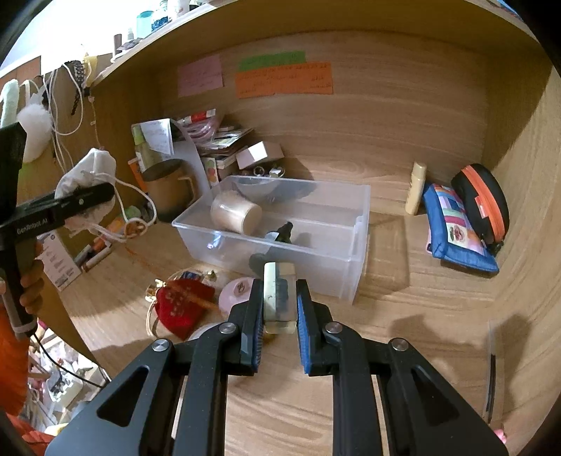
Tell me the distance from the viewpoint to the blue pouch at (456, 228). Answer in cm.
around 22.7 cm
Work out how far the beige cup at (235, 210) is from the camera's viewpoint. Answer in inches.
around 12.9 in
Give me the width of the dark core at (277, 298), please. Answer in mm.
around 16 mm
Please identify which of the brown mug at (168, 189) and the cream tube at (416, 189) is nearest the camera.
the cream tube
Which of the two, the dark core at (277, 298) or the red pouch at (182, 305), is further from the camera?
the red pouch
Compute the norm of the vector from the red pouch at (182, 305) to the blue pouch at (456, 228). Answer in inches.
around 14.8 in
